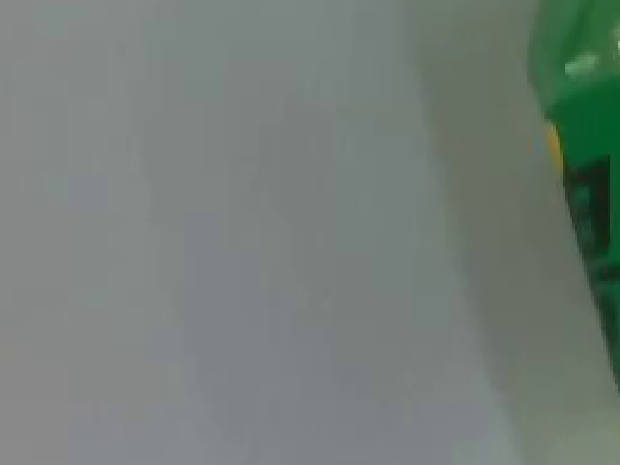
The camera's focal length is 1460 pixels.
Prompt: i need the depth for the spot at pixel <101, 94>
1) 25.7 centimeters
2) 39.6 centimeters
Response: 1

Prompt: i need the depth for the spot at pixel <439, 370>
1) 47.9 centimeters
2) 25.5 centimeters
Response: 2

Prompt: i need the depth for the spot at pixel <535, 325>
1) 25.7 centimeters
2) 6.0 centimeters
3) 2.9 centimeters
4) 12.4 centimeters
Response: 1

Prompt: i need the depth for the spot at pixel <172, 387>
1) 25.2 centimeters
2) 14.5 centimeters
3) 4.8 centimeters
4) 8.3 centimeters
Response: 1

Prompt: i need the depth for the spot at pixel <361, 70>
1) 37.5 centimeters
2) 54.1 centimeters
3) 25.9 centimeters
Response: 3

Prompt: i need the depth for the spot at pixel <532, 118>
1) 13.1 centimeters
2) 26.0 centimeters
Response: 2

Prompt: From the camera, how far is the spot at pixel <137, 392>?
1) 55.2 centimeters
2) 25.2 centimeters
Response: 2

